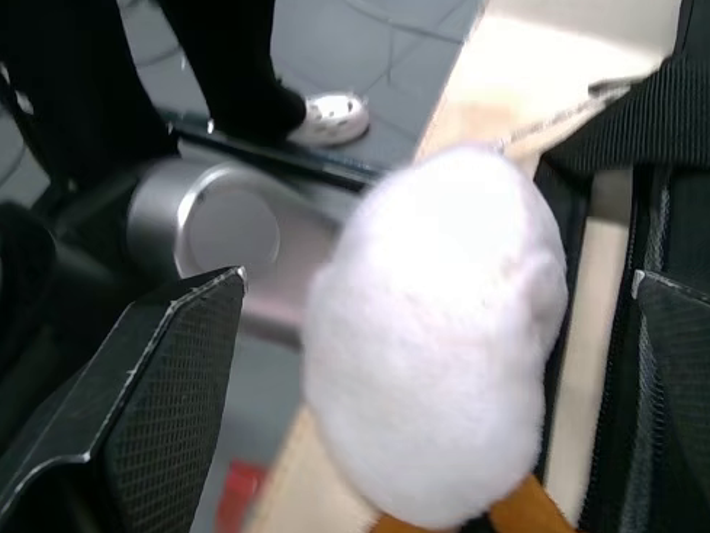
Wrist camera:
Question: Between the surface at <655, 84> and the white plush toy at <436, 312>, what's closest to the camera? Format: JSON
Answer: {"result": "white plush toy at <436, 312>"}

